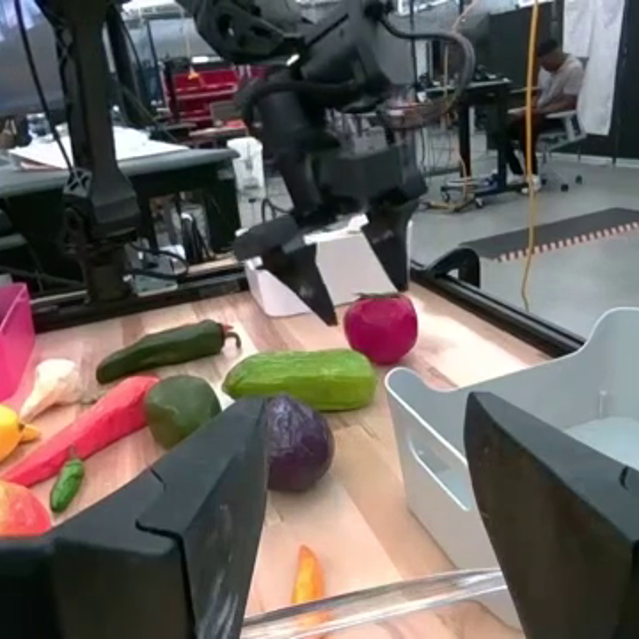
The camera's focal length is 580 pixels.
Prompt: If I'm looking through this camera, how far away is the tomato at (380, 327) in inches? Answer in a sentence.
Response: The distance between the lens and the tomato at (380, 327) is 19.8 inches.

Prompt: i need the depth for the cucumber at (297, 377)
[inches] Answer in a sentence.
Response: The z-distance from the camera to the cucumber at (297, 377) is 17.5 inches.

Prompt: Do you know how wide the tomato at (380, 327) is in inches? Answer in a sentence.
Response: To fit around the tomato at (380, 327), the fingers should spread 2.6 inches.

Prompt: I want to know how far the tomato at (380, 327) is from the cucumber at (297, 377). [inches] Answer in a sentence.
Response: A string stretched from the tomato at (380, 327) to the cucumber at (297, 377) would measure 3.9 inches.

